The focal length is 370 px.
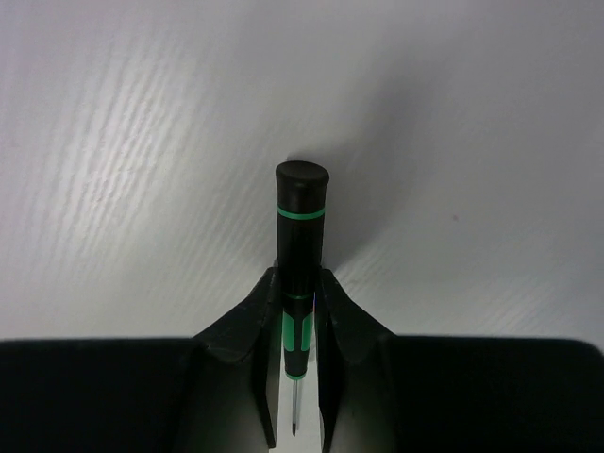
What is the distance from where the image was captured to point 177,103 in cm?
12.0

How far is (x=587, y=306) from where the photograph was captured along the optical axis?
151 mm

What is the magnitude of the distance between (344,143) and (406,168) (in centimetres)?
2.3

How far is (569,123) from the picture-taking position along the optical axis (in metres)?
0.119

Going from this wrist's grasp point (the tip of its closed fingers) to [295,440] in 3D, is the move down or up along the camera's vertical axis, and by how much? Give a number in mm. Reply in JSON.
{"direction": "down", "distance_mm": 93}

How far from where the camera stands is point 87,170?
0.429 feet

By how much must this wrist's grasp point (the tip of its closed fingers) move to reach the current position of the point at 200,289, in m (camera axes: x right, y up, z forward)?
(-0.040, -0.006, 0.004)

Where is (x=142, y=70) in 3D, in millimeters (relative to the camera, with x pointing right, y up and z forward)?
(-49, 48, 115)

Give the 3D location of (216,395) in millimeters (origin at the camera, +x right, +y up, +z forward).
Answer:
(-11, -23, 49)

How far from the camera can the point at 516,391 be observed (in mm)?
30

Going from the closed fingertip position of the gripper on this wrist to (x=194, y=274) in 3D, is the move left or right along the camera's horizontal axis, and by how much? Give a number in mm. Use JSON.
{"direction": "left", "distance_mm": 42}

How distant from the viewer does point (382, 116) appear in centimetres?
12.0

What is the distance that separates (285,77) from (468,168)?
68 millimetres

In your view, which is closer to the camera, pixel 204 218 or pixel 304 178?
pixel 304 178

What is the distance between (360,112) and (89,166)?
0.095 metres

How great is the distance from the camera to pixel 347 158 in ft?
0.414

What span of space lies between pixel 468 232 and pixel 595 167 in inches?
1.80

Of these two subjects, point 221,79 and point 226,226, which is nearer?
point 221,79

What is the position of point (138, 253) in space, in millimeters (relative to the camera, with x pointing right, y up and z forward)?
(-63, -11, 146)

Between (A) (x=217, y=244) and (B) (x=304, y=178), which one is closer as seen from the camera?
(B) (x=304, y=178)

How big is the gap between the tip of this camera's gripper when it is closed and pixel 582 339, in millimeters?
126

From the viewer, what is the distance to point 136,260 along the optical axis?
147 mm

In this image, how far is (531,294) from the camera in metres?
0.149

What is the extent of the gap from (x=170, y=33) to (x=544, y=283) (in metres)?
0.162

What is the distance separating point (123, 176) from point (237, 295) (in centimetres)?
6.3
